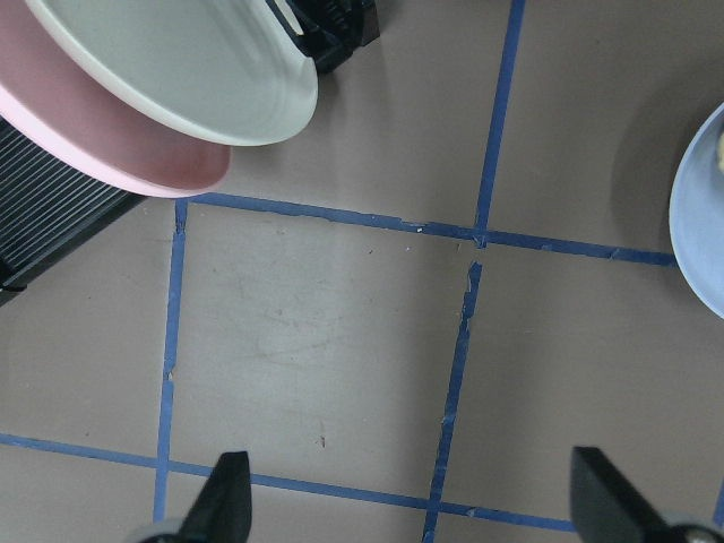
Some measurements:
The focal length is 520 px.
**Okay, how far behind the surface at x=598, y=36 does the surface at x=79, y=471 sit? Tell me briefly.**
Roughly 8.3 centimeters farther from the camera.

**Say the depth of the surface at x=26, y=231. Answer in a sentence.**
I'd say 41.2 centimeters.

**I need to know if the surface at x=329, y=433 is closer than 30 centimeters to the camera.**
No.

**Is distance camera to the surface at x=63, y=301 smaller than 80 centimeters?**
Yes.

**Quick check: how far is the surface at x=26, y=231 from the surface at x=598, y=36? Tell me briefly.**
Roughly 46.1 centimeters in a straight line.

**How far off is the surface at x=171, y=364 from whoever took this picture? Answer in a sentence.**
I'd estimate 44.5 centimeters.

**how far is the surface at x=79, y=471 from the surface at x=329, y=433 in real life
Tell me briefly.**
Roughly 22.8 centimeters in a straight line.

